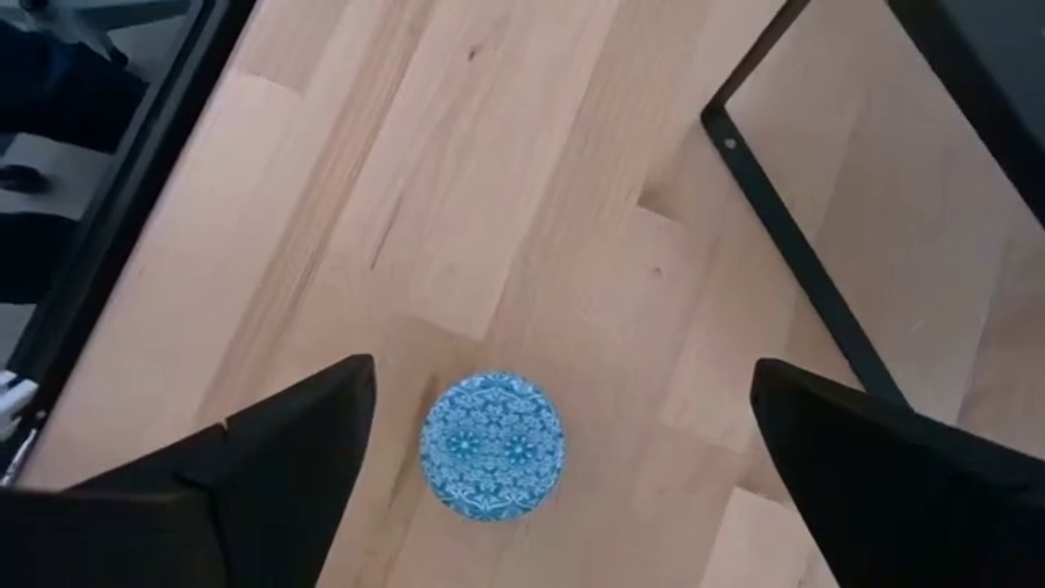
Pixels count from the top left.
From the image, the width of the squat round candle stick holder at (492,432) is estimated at 6 cm.
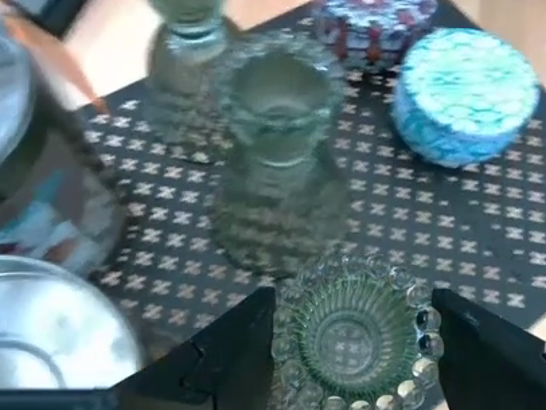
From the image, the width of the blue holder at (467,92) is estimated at 6 cm.
